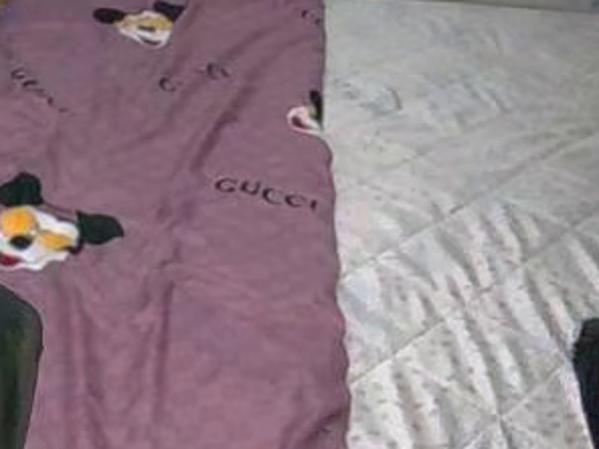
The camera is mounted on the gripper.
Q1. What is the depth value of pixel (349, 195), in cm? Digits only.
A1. 85.2

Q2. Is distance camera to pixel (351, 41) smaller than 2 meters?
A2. yes

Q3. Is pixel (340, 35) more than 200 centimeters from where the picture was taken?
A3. no

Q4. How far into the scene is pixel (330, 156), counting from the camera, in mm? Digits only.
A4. 876

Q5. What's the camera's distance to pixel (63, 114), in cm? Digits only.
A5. 88.1

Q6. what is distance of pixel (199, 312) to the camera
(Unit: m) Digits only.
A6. 0.642

